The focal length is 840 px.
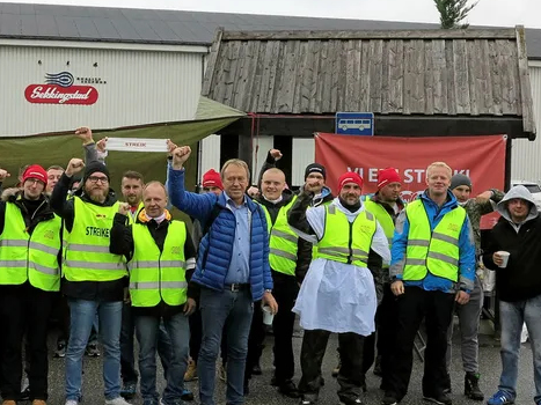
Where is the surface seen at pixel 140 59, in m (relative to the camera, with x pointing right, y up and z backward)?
(-4.14, 4.57, -26.67)

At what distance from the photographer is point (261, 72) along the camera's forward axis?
10.5 m

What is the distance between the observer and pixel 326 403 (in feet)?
21.8

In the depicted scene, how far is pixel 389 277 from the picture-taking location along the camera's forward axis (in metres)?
6.95

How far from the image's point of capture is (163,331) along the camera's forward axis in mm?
6514

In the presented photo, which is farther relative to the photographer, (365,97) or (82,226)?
(365,97)

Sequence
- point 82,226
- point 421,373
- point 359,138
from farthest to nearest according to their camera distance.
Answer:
point 359,138 → point 421,373 → point 82,226

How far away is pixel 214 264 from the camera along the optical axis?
5.85 m

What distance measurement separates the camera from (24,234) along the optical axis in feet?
19.7

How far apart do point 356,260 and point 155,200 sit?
1.67m

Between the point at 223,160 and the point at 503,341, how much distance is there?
16.3 ft

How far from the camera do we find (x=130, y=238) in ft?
19.1

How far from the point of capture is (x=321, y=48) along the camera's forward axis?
427 inches

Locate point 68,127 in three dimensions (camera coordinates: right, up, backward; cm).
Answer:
(-631, 235, -2591)

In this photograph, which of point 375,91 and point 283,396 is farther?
point 375,91

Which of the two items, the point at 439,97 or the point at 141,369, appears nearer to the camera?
the point at 141,369

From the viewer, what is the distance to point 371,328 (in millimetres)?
6447

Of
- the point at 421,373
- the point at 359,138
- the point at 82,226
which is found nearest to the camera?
the point at 82,226

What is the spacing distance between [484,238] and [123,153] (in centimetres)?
394

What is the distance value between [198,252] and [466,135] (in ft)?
15.4

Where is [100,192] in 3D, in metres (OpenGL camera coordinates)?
(-1.24, 0.07, -6.04)

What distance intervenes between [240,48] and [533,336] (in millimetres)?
5677

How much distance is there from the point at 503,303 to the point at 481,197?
963 millimetres
